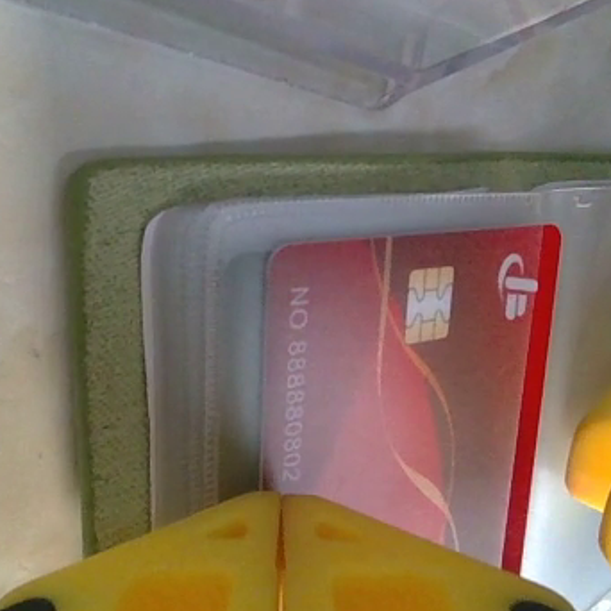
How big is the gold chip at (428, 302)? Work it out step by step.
Actual size ≈ 1.0 cm
Edges: (425, 341), (432, 268)
Size in the image = √((432 − 425)² + (341 − 268)²) = 73 px
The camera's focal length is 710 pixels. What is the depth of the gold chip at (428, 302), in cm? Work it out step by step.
Depth = focal length × actual size ÷ size in the image = 710 × 1.0 ÷ 73 = 9.7 cm
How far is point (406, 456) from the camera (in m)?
0.10
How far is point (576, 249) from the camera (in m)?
0.13
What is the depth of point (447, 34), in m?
0.11
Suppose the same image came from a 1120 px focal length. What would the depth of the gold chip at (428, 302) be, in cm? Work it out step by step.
Depth = focal length × actual size ÷ size in the image = 1120 × 1.0 ÷ 73 = 15.3 cm
